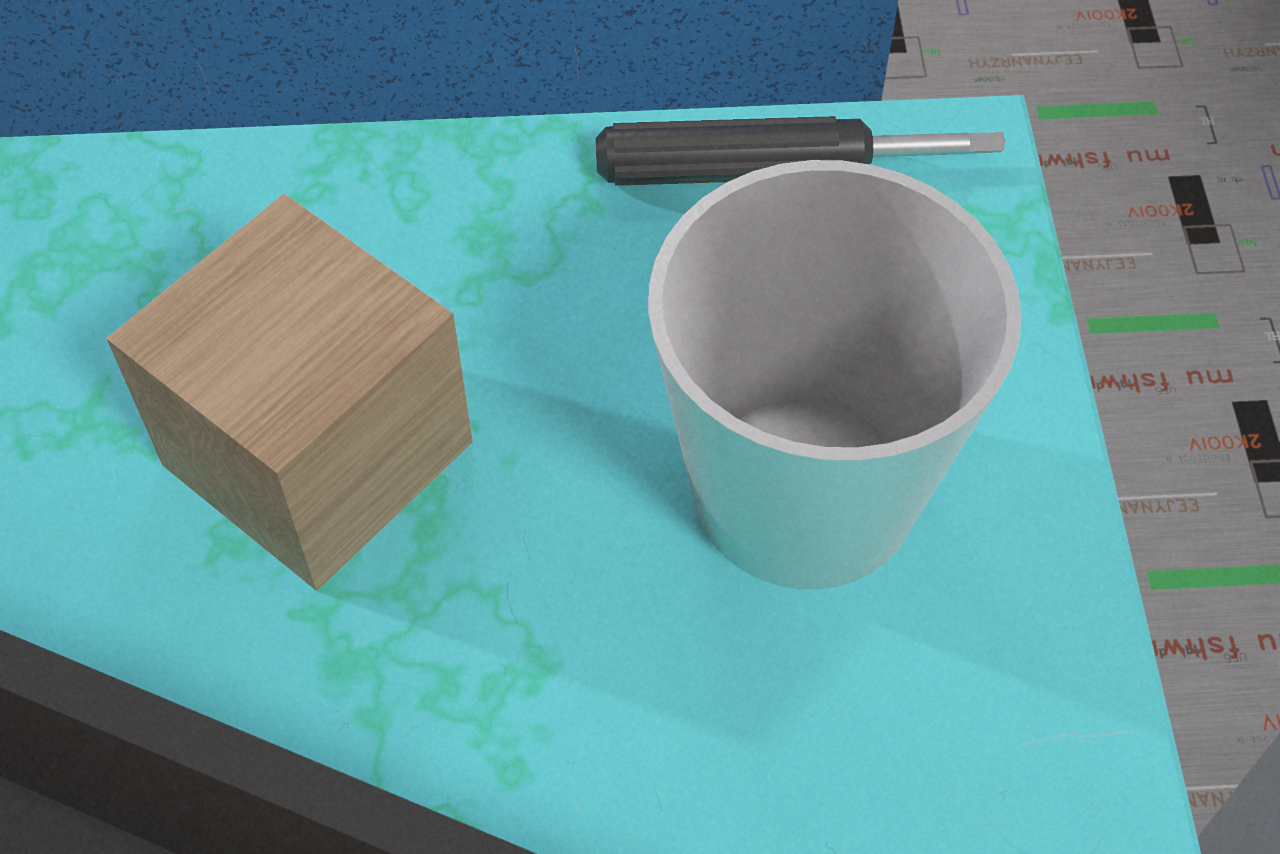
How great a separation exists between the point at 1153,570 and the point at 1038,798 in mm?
1109

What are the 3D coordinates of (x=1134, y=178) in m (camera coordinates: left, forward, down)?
(-0.473, 1.684, -0.238)

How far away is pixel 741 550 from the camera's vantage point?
419mm

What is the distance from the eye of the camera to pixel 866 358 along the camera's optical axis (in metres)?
0.44

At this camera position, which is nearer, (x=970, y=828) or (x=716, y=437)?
(x=716, y=437)

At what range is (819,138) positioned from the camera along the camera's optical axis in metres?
0.48

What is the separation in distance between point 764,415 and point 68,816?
19.2 cm

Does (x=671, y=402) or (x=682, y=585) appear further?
(x=682, y=585)

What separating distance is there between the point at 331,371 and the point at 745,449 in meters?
0.10

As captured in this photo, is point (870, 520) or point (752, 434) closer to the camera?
point (752, 434)

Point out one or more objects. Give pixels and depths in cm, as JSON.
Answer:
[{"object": "screwdriver", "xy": [757, 147], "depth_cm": 48.5}]

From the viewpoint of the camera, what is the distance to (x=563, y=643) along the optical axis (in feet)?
1.38

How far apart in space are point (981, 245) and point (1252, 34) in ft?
5.08

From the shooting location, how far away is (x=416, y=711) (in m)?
0.41

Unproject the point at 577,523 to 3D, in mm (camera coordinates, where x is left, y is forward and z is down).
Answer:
(16, 438, 24)

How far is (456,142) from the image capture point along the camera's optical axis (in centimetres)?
50.6

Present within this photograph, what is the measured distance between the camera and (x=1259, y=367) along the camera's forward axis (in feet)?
5.14

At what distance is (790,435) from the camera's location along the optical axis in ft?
1.47
